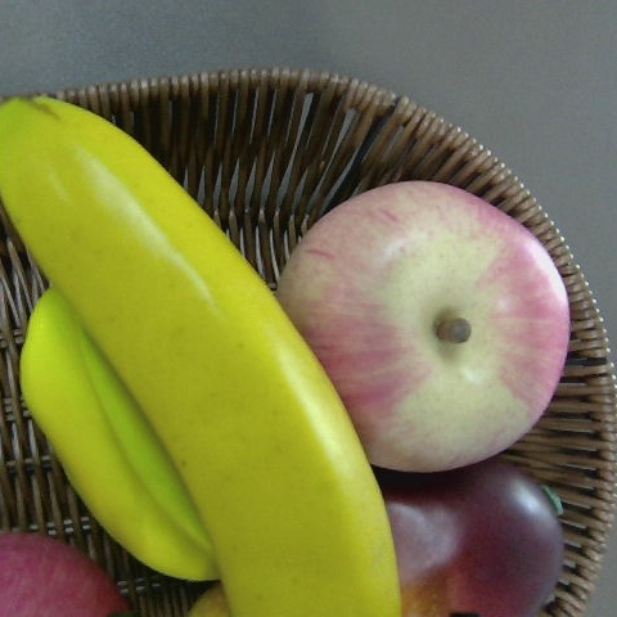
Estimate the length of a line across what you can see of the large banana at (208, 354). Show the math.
True size ≈ 3.9 cm
Edges: (135, 396), (283, 313)
Size in pixels = √((283 − 135)² + (396 − 313)²) = 170 px
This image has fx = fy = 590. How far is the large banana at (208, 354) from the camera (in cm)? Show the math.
Distance = focal length × true size / size in pixels = 590 × 3.9 / 170 = 13.5 cm
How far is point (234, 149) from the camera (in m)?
0.205
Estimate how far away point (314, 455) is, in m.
0.124
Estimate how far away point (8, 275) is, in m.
0.211
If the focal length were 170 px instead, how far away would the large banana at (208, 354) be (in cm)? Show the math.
Distance = focal length × true size / size in pixels = 170 × 3.9 / 170 = 3.9 cm
